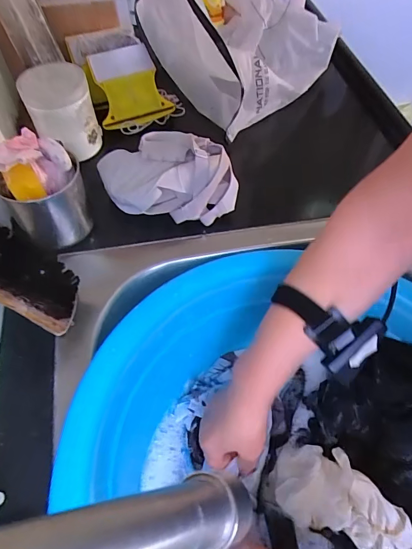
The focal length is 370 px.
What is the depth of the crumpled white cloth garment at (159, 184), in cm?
46.9
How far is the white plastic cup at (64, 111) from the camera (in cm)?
50.5
